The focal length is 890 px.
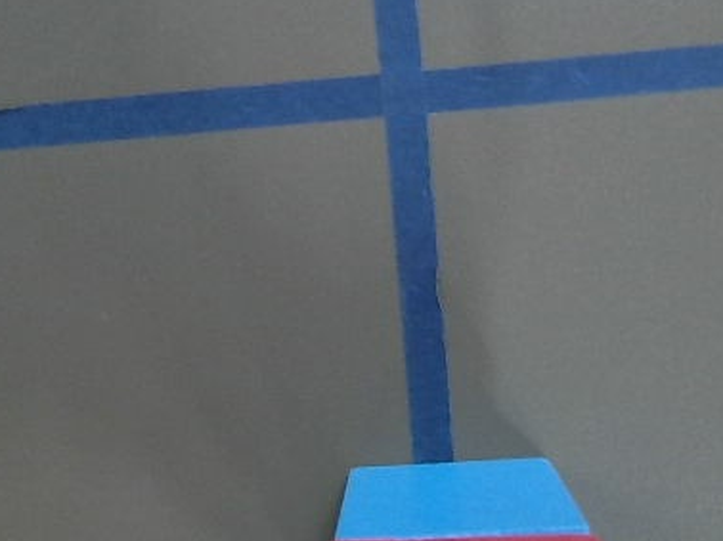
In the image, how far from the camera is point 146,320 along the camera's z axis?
21.7 cm

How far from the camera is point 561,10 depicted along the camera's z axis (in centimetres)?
20.7

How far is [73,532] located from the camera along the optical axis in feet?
0.727

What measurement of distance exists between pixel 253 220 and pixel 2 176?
61mm

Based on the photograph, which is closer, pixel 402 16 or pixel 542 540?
pixel 542 540

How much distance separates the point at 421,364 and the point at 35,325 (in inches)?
3.69

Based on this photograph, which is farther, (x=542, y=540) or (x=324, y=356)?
(x=324, y=356)

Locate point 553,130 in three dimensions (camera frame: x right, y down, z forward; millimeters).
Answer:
(46, -33, 208)

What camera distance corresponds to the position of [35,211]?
8.53 inches

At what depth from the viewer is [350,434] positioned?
0.709ft

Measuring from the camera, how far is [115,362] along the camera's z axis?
8.59 inches

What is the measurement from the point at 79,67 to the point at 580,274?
5.07 inches

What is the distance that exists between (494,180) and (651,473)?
8.1 centimetres

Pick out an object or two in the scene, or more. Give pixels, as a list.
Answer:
- blue block [460, 501]

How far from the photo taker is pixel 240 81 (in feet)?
0.696

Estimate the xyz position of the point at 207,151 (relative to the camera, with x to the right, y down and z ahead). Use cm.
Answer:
(-3.7, -2.8, 21.3)

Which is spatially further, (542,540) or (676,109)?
(676,109)

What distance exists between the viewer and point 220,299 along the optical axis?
216mm
